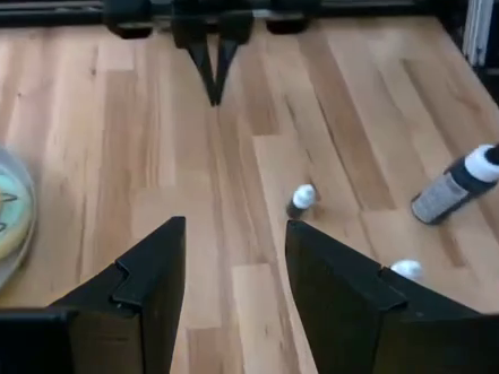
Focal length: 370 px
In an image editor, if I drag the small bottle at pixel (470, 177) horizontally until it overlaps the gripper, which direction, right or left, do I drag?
left
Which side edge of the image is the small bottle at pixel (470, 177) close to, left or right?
right
